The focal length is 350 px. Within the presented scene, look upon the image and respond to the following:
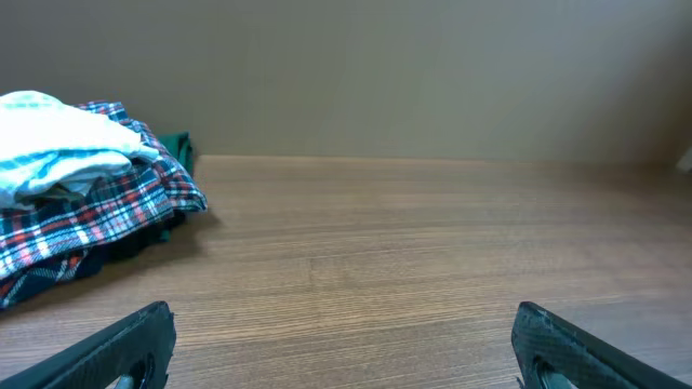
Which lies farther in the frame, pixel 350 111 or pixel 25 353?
pixel 350 111

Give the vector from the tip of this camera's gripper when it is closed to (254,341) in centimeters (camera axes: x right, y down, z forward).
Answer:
(-7.5, 8.7, 19.2)

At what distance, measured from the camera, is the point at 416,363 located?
288 millimetres

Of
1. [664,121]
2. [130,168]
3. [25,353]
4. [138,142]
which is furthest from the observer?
[664,121]

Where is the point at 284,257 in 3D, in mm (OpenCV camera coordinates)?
(-67, 68, 382)

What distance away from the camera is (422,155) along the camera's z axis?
2.219 ft

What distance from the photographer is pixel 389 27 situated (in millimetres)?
546

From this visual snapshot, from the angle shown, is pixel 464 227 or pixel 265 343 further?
pixel 464 227

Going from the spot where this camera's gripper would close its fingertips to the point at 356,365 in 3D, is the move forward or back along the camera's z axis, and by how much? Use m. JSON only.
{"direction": "forward", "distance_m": 0.184}

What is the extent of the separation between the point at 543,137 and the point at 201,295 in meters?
0.70

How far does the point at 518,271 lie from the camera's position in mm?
410

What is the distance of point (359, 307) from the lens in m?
0.33

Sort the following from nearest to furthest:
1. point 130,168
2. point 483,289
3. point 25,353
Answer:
point 25,353 → point 130,168 → point 483,289

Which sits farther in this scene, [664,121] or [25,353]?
[664,121]

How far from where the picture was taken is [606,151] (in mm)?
773

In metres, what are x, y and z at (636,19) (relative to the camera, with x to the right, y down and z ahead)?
(0.521, -0.316, 0.625)

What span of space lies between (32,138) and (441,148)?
59.2cm

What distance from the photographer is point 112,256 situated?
1.116 ft

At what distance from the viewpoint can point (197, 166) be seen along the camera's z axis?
539 millimetres

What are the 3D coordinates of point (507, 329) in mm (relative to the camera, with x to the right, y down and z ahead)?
(153, 127, 332)

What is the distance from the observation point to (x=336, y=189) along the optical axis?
1.737 feet

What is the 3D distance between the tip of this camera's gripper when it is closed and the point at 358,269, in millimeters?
288

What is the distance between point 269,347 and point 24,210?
0.761 feet

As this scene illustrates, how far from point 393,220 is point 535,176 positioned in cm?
37.1

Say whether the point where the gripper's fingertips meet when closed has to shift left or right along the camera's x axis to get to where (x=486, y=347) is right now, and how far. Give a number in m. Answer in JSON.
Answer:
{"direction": "right", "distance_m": 0.125}

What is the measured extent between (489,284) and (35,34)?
650 mm

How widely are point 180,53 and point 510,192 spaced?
567mm
